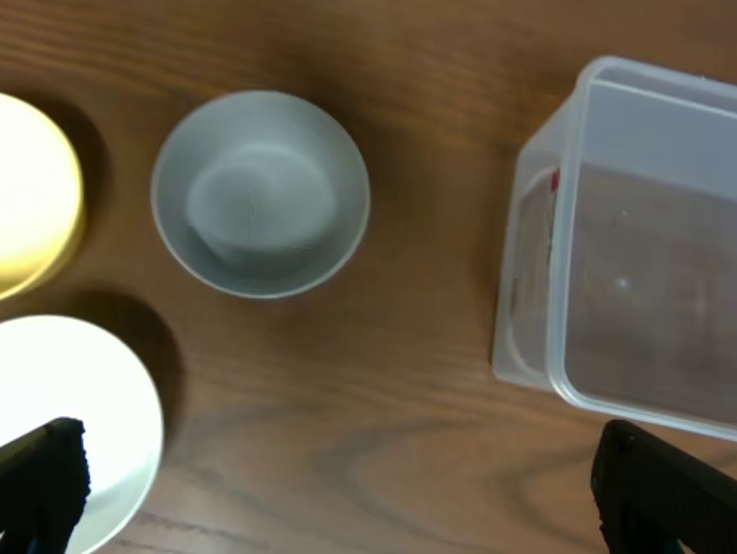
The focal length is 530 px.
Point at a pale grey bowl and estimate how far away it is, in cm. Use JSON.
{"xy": [261, 177], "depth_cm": 34.3}
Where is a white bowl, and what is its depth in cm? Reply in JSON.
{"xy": [43, 367], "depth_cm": 30.0}
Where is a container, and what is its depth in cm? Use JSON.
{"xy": [677, 307], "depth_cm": 36.4}
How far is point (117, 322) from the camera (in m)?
0.316
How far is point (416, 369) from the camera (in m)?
0.334
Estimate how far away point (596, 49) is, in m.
0.400
